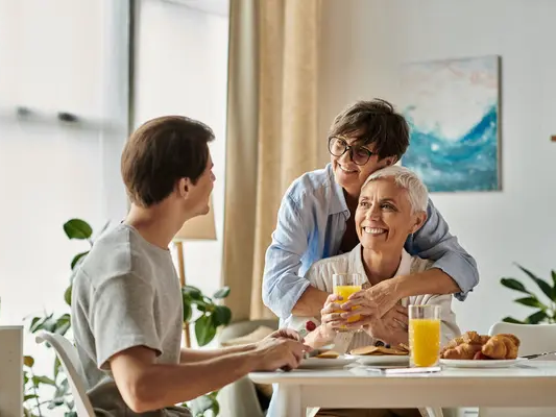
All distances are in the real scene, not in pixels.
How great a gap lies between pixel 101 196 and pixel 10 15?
0.90 m

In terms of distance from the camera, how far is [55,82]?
13.3 ft

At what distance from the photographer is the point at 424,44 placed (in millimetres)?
5295

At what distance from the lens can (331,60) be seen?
5.55 m

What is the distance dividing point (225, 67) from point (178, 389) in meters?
3.68

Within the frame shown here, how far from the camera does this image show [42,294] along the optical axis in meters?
3.92

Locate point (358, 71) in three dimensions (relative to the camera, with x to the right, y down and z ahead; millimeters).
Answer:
(466, -796, 5469)

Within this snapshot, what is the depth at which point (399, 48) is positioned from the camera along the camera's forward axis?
5.36 m

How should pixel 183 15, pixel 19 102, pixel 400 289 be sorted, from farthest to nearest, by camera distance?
1. pixel 183 15
2. pixel 19 102
3. pixel 400 289

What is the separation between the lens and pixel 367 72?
214 inches

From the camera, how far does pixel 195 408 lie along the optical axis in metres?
4.17

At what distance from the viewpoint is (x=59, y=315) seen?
398 centimetres

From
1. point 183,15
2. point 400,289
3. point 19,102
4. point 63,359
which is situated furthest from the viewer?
point 183,15

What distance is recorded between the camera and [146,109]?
459cm

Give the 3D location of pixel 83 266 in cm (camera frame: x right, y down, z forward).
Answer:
(-36, 11, 174)

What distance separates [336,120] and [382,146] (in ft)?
0.55

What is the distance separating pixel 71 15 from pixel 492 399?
287 centimetres

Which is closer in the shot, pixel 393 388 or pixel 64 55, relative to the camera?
pixel 393 388

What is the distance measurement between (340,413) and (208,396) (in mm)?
1768

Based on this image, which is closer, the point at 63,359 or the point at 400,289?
the point at 63,359

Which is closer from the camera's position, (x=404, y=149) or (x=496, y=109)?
(x=404, y=149)

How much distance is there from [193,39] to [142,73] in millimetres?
443

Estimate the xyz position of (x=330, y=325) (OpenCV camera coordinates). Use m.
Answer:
(0.13, 0.30, 2.37)
